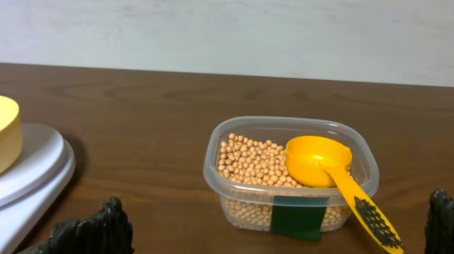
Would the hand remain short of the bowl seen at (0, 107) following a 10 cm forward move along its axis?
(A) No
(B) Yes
(B) Yes

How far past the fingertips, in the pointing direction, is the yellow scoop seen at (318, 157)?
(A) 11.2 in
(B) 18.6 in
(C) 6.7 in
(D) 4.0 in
(C) 6.7 in

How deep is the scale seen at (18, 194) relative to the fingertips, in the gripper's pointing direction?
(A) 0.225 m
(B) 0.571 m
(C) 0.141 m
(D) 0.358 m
(C) 0.141 m

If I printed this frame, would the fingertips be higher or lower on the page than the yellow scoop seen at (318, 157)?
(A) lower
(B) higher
(A) lower

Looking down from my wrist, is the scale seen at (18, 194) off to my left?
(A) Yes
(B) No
(A) Yes

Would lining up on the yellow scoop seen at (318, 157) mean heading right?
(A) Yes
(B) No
(A) Yes

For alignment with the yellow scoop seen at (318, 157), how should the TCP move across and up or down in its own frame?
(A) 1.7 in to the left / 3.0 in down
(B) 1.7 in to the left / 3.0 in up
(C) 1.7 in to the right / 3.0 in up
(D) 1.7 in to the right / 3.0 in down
(D) 1.7 in to the right / 3.0 in down

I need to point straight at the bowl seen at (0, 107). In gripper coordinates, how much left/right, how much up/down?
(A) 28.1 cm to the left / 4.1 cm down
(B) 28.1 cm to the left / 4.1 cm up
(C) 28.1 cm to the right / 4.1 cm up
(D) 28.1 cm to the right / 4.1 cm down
(A) 28.1 cm to the left / 4.1 cm down

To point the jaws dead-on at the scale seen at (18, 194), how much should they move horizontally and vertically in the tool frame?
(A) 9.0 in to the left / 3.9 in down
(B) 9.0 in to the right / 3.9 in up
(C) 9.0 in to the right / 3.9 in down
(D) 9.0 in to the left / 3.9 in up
(A) 9.0 in to the left / 3.9 in down

